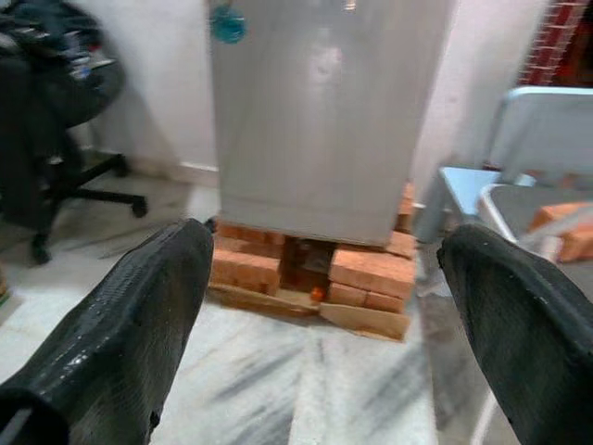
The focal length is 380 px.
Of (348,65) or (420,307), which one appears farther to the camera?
(420,307)

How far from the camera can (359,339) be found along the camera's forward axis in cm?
96.5

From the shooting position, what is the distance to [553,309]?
6.3 cm

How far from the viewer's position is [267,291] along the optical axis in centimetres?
102.5

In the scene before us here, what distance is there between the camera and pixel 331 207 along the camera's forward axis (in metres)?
0.89

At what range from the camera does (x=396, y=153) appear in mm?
804

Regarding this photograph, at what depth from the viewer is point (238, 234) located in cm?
104.4

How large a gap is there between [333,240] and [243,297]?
0.29 meters

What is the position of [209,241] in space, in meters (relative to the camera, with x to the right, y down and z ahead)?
(-0.025, 0.007, 0.106)

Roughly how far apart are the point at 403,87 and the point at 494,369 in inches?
28.09

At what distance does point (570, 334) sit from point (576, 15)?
1157mm

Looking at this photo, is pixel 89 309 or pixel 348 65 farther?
pixel 348 65

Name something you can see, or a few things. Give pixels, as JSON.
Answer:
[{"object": "fridge", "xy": [324, 111]}]

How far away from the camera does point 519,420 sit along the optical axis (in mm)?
77

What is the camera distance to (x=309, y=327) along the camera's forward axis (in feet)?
3.21

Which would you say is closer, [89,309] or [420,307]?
[89,309]

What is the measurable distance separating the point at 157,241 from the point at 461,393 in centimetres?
97.5

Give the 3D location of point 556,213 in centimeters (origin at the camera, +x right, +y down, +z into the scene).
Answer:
(46.6, -0.7, 67.2)
